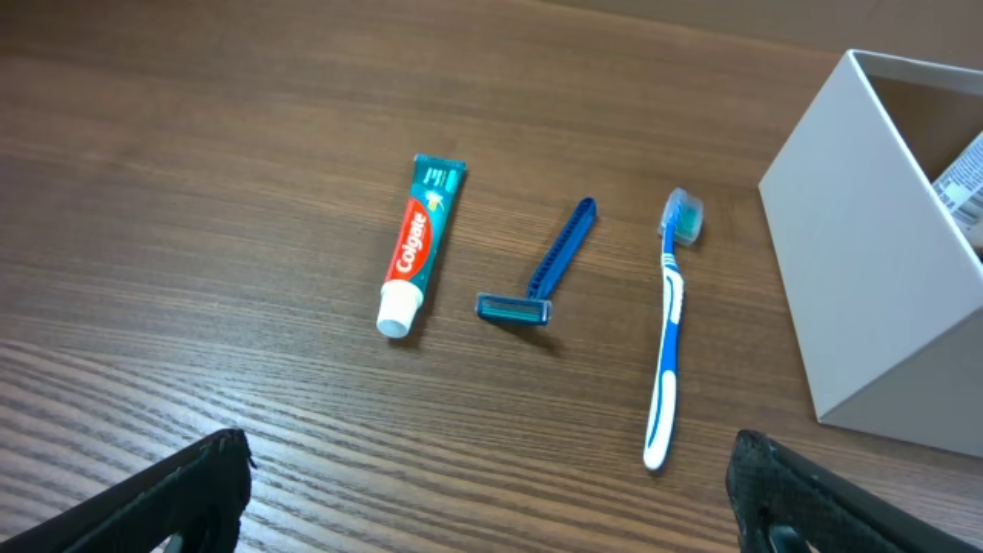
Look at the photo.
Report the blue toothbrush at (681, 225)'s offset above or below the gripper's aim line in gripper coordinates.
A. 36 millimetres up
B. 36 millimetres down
B
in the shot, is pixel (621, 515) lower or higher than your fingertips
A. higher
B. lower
B
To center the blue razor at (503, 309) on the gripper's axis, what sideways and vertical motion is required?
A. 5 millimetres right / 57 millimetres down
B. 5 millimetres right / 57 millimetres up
A
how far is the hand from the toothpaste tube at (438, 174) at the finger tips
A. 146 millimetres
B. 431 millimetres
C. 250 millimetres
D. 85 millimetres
C
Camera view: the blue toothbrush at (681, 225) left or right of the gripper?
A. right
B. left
A
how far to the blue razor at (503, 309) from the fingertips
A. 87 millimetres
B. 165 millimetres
B
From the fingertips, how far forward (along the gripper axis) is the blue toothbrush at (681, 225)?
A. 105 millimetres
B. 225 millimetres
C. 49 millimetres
B
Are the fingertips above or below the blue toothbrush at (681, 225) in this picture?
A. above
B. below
B
